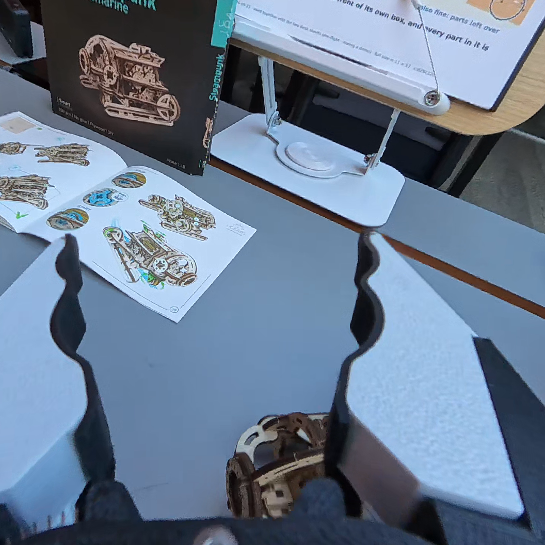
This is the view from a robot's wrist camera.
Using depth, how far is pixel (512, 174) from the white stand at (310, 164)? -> 292.5 centimeters
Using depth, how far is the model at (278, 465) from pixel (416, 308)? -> 8.9 centimeters
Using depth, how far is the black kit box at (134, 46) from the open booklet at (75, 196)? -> 15.0 centimeters
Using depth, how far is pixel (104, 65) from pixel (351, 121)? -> 99.8 centimeters
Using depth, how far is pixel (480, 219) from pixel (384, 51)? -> 26.3 centimeters
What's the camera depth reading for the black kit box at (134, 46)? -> 36.6 centimeters
